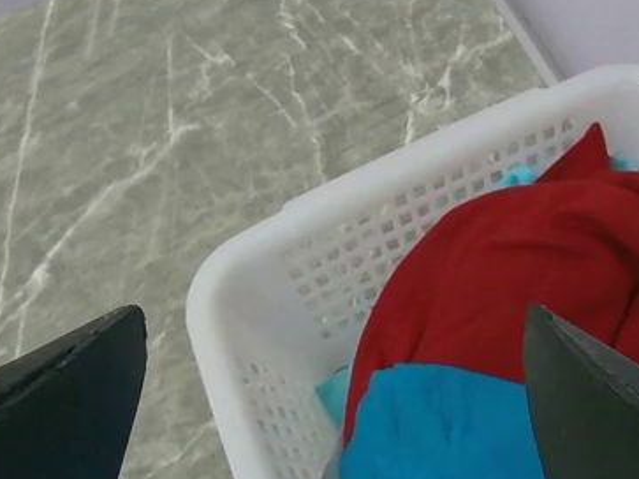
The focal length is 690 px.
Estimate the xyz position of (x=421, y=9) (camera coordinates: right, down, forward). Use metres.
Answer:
(0.078, -0.174, 0.521)

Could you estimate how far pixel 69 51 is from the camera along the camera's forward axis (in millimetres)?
570

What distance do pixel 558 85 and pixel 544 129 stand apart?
2.3cm

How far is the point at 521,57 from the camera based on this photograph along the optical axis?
18.99 inches

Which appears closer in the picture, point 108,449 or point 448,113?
point 108,449

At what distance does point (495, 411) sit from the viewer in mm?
286

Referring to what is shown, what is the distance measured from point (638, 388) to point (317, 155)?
1.279ft

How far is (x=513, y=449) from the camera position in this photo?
0.276 meters

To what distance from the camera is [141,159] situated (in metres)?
0.503

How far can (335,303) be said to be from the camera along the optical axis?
36.2 centimetres

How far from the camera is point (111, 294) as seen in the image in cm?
45.5

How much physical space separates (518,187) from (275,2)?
0.990ft

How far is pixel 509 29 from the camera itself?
49.7 cm

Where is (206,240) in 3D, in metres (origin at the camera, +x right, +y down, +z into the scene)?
(-0.074, 0.001, 0.460)

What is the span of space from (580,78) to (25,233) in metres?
0.376

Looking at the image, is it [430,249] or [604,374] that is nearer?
[604,374]

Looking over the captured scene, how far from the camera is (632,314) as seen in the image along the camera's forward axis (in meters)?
0.283

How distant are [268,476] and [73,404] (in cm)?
17.7

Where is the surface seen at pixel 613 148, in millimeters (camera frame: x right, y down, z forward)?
(151, -47, 348)

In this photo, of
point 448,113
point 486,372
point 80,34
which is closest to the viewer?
point 486,372

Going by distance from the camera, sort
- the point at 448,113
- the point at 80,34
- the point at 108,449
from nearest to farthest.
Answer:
1. the point at 108,449
2. the point at 448,113
3. the point at 80,34

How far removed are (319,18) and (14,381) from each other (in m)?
0.474

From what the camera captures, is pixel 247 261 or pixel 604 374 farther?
pixel 247 261
